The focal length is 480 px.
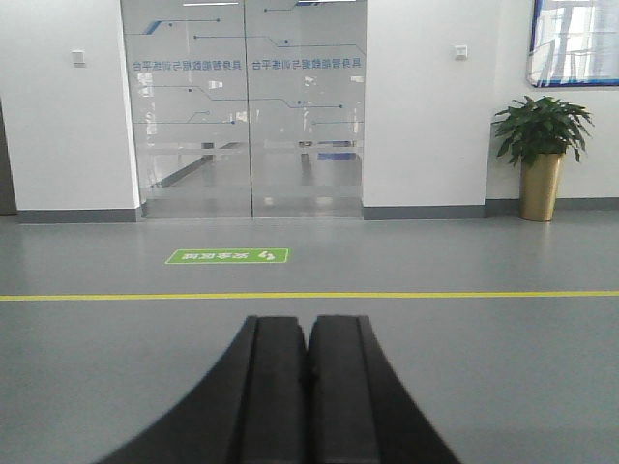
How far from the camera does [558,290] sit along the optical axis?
2.49 metres

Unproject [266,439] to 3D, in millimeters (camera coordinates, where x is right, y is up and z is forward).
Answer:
(-6, -43, 90)

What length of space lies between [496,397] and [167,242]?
7.987 feet

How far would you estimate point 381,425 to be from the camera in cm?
9.0

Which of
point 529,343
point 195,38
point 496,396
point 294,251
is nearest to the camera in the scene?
point 496,396

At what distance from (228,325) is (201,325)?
12.4 cm

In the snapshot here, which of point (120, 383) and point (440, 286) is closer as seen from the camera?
point (120, 383)

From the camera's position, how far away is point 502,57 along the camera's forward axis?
3851mm

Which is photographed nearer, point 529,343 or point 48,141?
point 529,343

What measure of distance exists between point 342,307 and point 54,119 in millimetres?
2888

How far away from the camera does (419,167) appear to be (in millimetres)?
3839

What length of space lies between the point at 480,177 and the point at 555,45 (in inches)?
46.70

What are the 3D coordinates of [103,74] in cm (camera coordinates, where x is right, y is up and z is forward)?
(-150.5, 105.2, 374.6)

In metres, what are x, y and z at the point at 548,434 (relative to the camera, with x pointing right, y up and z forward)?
(0.763, -0.683, 1.461)

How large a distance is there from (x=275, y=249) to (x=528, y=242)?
172.3cm

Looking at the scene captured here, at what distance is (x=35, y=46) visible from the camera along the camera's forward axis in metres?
3.72

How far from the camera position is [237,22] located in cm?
369.1

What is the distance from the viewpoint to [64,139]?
3857 mm

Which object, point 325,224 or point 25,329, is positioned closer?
point 25,329

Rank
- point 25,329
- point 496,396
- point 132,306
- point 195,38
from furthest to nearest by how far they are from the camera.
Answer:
point 195,38 → point 132,306 → point 25,329 → point 496,396

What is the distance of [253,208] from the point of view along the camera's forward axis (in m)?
3.98

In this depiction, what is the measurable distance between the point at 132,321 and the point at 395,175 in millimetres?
2381

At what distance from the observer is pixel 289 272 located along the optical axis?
9.238 feet
